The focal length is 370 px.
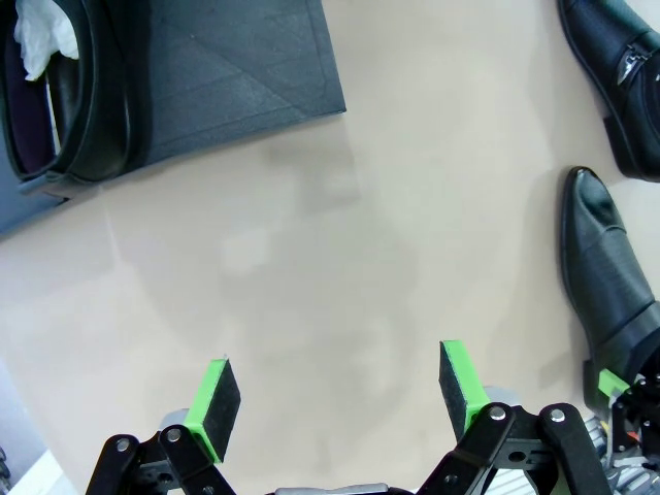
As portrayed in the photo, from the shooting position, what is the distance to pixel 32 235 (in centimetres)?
29.0

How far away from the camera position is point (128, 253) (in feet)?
0.983

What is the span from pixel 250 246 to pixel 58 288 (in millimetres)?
208

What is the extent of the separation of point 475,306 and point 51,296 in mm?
416

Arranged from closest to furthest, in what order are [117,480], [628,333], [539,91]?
[117,480] → [628,333] → [539,91]

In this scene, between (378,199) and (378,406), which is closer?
(378,199)

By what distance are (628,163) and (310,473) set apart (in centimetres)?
46.0

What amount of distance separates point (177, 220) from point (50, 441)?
0.345 m

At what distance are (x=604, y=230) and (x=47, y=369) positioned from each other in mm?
581

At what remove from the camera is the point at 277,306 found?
313mm

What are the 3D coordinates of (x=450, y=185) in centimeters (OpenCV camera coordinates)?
(10.1, -5.9, 30.4)

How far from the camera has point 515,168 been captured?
305 millimetres

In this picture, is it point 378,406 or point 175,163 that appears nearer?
point 175,163

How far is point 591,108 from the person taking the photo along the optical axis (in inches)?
11.74

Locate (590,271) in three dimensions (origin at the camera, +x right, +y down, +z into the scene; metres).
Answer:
(0.233, 0.016, 0.281)

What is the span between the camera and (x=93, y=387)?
31.7 centimetres

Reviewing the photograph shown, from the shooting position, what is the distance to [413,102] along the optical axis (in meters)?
0.292

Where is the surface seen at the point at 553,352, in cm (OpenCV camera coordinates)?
(23.2, 10.3, 33.5)

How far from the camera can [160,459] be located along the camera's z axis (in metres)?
0.079

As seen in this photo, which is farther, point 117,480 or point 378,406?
point 378,406

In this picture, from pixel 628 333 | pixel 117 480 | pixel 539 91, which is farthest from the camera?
pixel 539 91

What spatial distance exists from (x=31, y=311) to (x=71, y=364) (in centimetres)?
7.2

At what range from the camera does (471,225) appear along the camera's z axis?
31.1 centimetres
